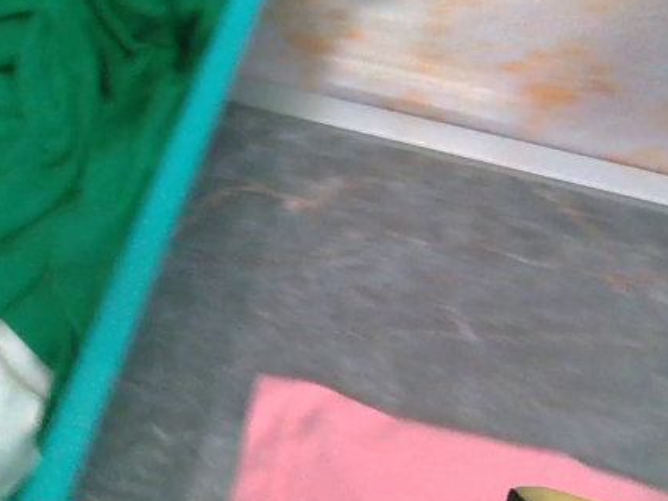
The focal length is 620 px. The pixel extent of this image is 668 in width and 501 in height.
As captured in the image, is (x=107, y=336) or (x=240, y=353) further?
(x=240, y=353)

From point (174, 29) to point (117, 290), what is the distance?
0.167m

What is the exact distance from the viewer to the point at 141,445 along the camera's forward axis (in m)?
0.287

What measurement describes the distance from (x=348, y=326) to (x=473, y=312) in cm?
6.6

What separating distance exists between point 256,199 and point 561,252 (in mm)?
170

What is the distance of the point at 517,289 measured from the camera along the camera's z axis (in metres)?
0.336

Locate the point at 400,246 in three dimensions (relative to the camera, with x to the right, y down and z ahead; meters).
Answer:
(0.036, -0.002, 0.343)

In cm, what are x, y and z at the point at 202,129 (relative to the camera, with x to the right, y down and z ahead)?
(-5.2, -4.7, 24.5)

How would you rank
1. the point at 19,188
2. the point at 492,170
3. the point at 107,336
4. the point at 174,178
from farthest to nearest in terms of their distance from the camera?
the point at 492,170
the point at 19,188
the point at 174,178
the point at 107,336

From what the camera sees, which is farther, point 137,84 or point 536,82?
point 536,82

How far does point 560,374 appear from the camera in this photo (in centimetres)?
31.7

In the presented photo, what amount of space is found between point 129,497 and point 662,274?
0.298 metres

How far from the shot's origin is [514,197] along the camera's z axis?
0.361 m

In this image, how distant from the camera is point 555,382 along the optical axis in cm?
31.5

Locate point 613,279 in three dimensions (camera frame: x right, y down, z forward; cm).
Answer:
(14.9, 1.6, 34.2)

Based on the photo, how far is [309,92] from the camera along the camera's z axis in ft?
1.278

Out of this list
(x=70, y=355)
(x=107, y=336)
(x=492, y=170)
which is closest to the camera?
(x=107, y=336)

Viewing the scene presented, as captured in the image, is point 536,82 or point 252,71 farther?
point 252,71

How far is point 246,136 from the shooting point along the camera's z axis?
369 millimetres

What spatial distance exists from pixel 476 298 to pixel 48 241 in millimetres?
216

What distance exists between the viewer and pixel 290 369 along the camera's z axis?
0.308 metres

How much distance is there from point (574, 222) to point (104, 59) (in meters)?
0.265

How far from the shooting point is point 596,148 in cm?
38.8
